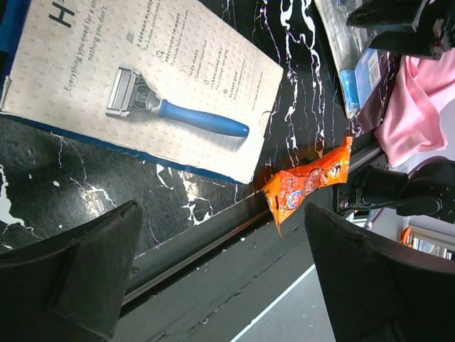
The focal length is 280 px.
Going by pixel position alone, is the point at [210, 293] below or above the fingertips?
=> below
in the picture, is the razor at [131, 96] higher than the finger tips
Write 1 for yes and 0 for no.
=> 1
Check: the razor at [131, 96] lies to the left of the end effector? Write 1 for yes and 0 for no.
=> 1
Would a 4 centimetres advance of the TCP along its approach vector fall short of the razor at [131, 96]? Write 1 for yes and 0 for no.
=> 1
